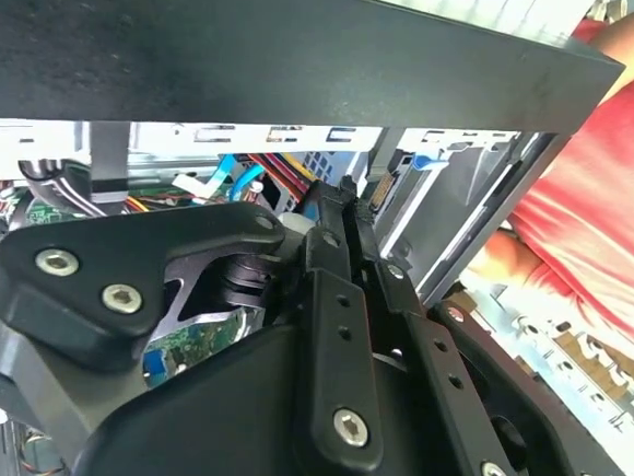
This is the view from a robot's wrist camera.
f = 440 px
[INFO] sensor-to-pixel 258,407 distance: 2.7 inches
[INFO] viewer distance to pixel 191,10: 3.4 inches
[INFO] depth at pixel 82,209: 6.2 inches
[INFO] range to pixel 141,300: 2.8 inches
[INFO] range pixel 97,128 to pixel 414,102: 3.8 inches
